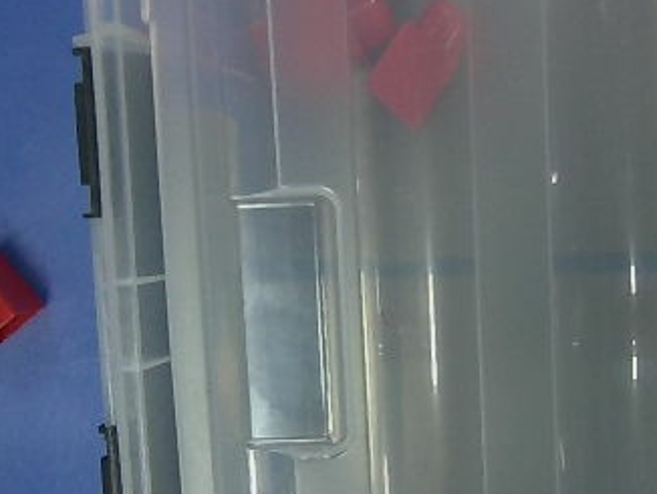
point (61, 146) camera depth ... 0.470 m
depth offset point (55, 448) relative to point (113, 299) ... 0.197 m
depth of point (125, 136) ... 0.279 m
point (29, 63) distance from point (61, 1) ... 0.033 m
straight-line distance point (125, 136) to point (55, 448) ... 0.249 m
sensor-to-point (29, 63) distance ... 0.470 m
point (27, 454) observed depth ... 0.478 m
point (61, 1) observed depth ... 0.466 m
